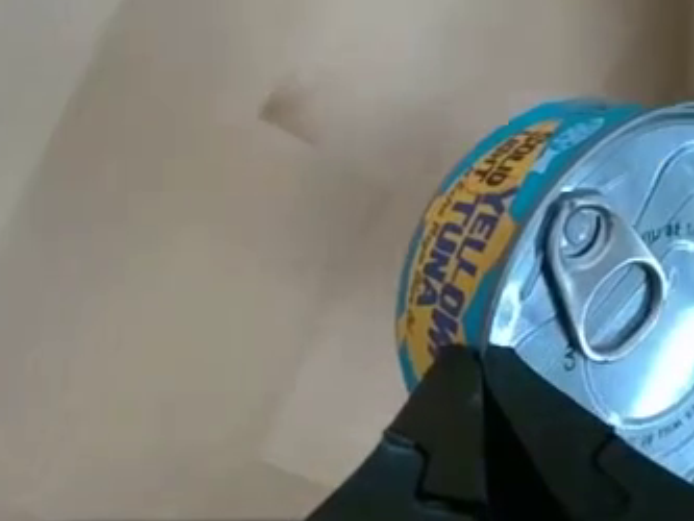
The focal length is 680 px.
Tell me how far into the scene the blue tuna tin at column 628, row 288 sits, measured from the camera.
Maybe 12.1 cm.
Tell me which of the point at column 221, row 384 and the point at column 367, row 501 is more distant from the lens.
That would be the point at column 221, row 384.
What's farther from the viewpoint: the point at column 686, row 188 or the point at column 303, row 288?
Looks like the point at column 303, row 288.
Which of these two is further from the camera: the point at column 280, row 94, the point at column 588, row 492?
The point at column 280, row 94 is farther.
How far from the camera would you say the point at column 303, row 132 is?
That's 21.0 cm.
